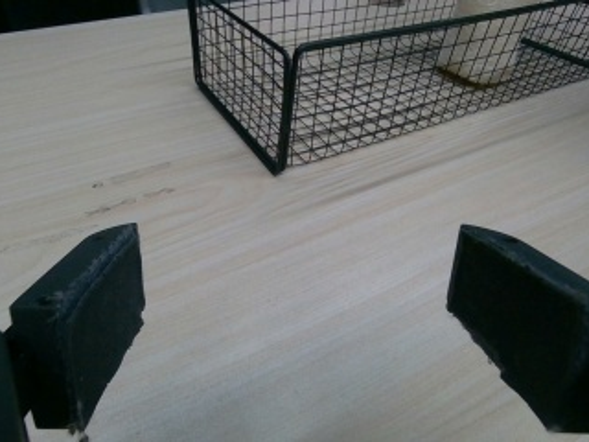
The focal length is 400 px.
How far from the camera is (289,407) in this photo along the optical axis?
0.519 ft

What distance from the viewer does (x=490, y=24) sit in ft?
1.063

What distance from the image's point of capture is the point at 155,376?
162mm

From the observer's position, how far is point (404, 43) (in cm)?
43.2

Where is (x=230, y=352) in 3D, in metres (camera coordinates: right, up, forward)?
(-0.028, -0.057, 0.172)

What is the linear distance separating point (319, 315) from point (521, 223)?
140 millimetres

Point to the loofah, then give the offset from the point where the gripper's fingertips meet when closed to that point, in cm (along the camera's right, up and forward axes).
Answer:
(479,46), offset (15.3, 15.2, 23.0)

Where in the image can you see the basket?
(277, 83)

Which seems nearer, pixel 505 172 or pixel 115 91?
pixel 505 172

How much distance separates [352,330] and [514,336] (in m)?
0.108

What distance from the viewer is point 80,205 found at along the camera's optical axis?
22.9cm

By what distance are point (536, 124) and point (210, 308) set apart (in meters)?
0.292

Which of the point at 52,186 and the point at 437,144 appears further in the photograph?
the point at 437,144

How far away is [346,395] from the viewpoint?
0.164m

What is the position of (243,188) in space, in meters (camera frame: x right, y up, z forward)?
(-0.032, 0.020, 0.250)

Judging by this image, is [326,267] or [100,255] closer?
[100,255]

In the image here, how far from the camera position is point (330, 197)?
0.816 feet

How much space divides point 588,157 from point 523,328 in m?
0.281

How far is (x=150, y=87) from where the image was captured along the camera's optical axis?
13.21 inches
